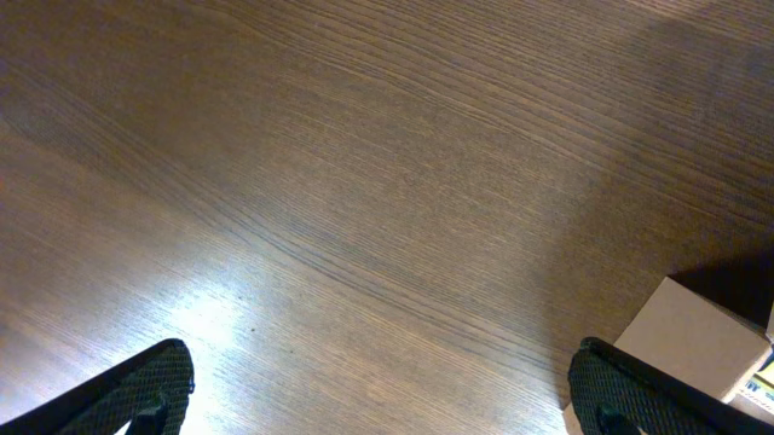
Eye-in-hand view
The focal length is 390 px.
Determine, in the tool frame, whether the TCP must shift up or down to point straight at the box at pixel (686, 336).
Down
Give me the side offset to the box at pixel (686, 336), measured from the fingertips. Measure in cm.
Right 18 cm
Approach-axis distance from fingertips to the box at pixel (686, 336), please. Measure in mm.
Roughly 104 mm
